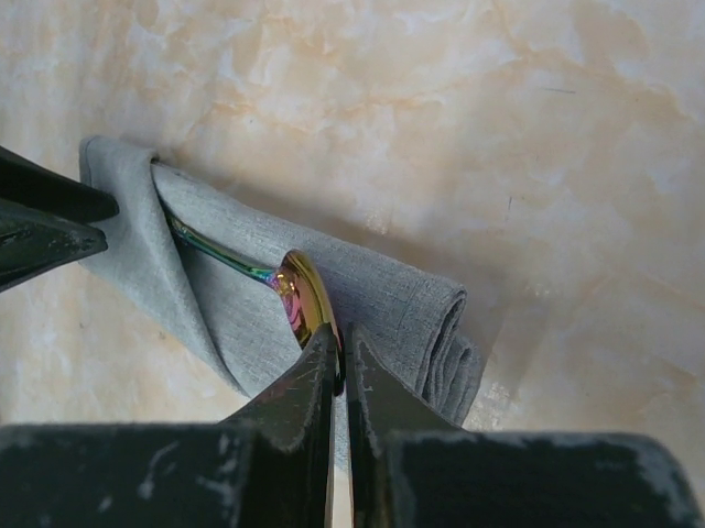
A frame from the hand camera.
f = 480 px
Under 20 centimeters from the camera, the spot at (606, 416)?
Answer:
Yes
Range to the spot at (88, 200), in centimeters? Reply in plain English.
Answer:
The distance between the lens and the spot at (88, 200) is 28.0 centimeters.
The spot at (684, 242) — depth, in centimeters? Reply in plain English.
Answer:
The spot at (684, 242) is at a depth of 13.7 centimeters.
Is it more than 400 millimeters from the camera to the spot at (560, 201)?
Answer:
No
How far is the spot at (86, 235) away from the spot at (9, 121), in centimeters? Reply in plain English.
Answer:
The 3D distance between the spot at (86, 235) and the spot at (9, 121) comes to 24.5 centimeters.
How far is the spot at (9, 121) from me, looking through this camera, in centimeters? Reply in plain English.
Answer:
Seen from the camera, the spot at (9, 121) lies at a depth of 40.9 centimeters.
